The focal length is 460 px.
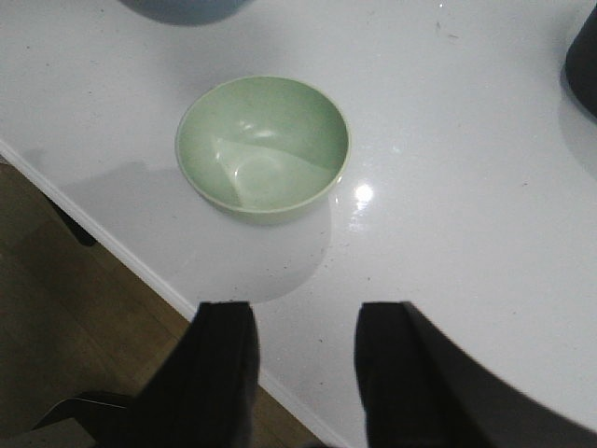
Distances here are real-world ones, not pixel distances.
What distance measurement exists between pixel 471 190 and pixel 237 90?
219 millimetres

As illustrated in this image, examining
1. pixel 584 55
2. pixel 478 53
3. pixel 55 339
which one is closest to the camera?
pixel 584 55

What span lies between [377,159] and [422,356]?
34.2 cm

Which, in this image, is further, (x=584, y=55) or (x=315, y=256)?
(x=584, y=55)

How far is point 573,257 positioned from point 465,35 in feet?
0.88

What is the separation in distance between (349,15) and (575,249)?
0.33 meters

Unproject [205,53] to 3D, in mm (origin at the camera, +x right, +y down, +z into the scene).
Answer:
(-94, -166, 481)

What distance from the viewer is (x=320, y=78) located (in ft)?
1.53

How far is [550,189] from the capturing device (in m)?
0.41

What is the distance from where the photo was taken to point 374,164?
16.36 inches

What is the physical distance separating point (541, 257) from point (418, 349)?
0.33 m

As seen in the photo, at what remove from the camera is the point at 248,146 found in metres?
0.40

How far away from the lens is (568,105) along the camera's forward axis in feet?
1.50

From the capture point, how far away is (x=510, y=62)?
0.48 metres

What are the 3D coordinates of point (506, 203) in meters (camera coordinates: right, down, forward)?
(0.181, -0.009, 0.398)

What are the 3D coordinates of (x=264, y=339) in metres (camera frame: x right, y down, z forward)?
(-0.023, 0.092, 0.337)

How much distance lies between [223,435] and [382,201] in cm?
33.9

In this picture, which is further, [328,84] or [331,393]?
[328,84]

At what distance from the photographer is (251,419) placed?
0.10 m

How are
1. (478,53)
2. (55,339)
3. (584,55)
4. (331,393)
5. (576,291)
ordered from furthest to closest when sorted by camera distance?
(55,339), (478,53), (584,55), (576,291), (331,393)

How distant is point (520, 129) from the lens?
1.444 feet

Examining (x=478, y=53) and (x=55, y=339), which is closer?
(x=478, y=53)

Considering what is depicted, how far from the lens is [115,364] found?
3.488ft
